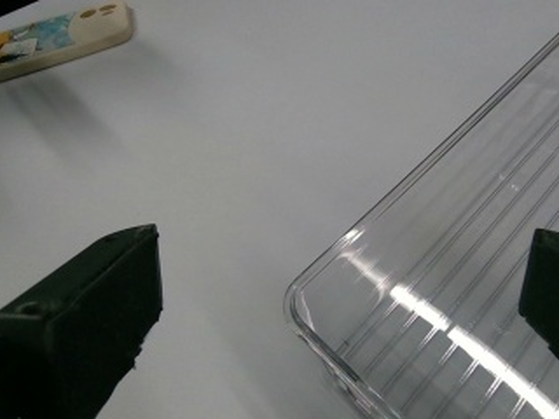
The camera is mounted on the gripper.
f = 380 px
estimated depth of the phone case located at (44,41) ... 0.39 meters
pixel (528,238) depth estimate ... 0.18 meters
camera depth of pixel (32,184) ... 0.28 meters
which farther pixel (166,58) or pixel (158,374) ... pixel (166,58)
pixel (444,201) compared to pixel (149,72), nearer ... pixel (444,201)
